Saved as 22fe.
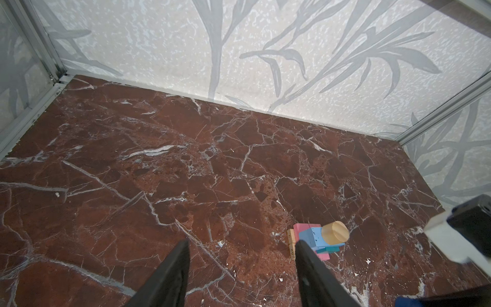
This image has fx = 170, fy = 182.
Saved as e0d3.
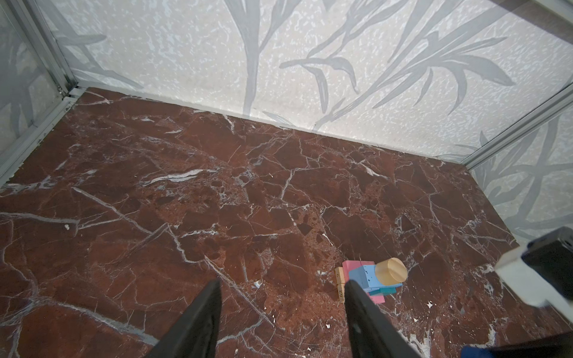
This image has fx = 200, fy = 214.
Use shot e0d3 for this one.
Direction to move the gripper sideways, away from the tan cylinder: left.
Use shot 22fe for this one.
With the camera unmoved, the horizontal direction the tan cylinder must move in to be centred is left.
